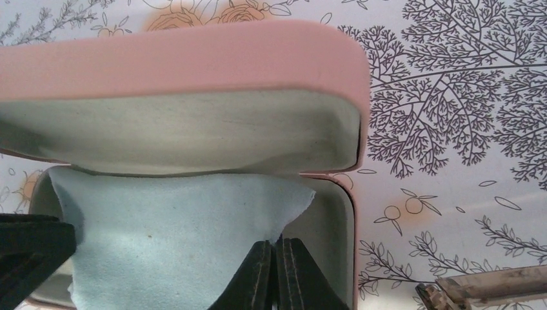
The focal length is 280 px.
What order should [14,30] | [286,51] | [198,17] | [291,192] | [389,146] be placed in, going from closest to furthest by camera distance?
[286,51]
[291,192]
[389,146]
[198,17]
[14,30]

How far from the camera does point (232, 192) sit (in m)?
0.104

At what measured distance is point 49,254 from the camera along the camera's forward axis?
0.119 meters

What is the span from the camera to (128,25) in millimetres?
162

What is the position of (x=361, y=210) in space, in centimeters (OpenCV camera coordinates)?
(3.7, 2.3, 11.8)

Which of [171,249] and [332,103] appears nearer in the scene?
[332,103]

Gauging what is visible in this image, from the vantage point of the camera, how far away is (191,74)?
50mm

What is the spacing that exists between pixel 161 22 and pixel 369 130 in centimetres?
12.9

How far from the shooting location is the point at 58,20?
177mm

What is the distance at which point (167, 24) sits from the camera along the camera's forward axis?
15.5 cm

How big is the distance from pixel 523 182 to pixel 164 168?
0.473 ft

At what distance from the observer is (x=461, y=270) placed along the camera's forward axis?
0.106m

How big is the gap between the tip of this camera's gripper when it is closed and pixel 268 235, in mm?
8

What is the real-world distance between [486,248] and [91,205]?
17.2 cm

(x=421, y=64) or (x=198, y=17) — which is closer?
(x=421, y=64)

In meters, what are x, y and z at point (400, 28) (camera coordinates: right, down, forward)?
(0.057, -0.058, 0.123)

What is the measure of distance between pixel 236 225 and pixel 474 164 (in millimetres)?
97

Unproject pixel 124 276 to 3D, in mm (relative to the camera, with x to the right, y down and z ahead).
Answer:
(-71, 56, 129)

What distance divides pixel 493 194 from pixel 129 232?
0.511 feet

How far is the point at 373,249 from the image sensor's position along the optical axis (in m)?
0.115

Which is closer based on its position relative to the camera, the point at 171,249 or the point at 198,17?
the point at 171,249

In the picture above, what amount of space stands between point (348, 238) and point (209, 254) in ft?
0.183

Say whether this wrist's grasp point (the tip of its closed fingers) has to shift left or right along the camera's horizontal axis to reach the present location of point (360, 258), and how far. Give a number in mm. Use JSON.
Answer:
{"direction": "right", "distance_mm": 34}

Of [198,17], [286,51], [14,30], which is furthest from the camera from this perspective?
[14,30]

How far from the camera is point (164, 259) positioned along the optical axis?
0.124 m

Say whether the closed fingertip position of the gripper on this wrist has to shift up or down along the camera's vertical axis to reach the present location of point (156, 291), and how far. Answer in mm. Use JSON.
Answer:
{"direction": "down", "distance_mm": 27}

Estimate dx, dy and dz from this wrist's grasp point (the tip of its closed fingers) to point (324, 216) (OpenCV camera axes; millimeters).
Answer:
(18, -11, 14)
